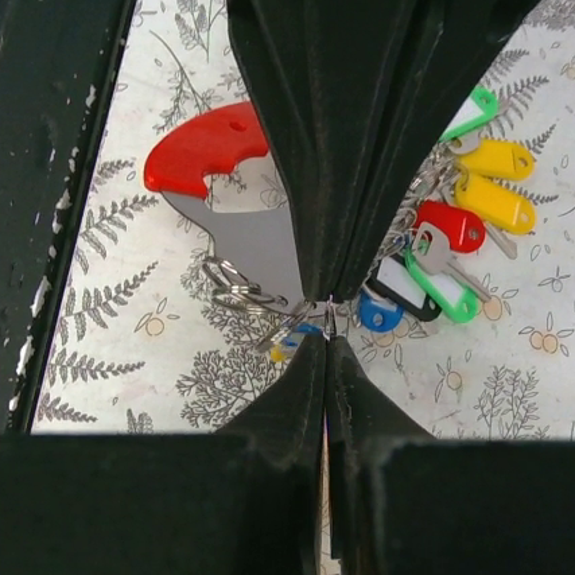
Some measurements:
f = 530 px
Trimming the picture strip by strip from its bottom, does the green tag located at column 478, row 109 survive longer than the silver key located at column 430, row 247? Yes
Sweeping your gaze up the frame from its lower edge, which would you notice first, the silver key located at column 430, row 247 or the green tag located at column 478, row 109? The silver key
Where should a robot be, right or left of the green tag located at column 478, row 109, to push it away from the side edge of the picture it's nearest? Right
